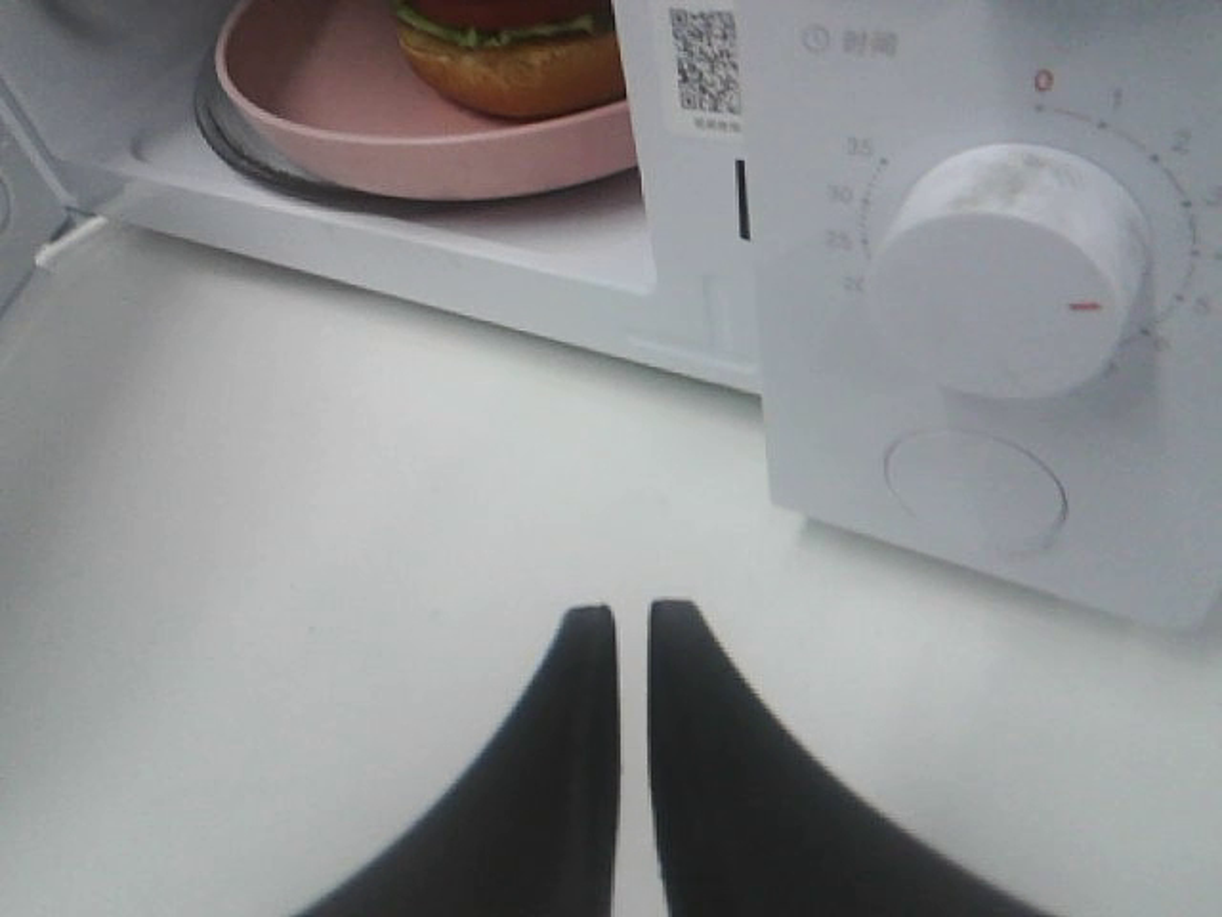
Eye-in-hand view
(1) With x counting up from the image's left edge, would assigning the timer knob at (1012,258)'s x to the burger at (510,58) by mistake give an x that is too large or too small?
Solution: too large
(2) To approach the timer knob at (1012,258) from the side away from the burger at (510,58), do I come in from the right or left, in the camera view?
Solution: right
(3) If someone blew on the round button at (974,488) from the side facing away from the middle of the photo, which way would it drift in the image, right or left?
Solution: left
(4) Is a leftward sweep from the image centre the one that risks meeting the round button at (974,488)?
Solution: no
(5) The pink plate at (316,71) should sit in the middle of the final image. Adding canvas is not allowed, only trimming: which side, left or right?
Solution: right
